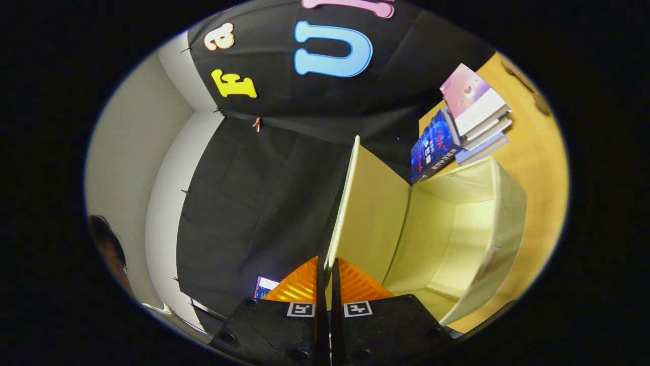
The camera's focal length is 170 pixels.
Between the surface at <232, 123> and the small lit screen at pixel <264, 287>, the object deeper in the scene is the surface at <232, 123>.
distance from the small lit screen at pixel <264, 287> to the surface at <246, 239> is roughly 0.36 m
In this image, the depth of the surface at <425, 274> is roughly 0.29 m.
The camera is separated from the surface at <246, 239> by 0.89 m.
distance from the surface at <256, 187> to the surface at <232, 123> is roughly 0.71 m
